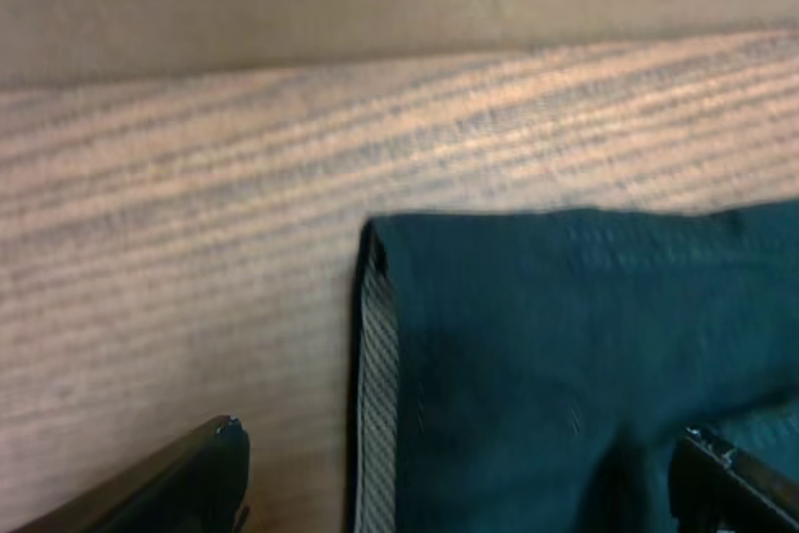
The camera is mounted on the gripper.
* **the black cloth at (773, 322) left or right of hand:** right
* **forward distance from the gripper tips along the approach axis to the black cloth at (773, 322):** 5.3 centimetres
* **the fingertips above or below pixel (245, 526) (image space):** above
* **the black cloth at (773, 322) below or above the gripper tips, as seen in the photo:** above
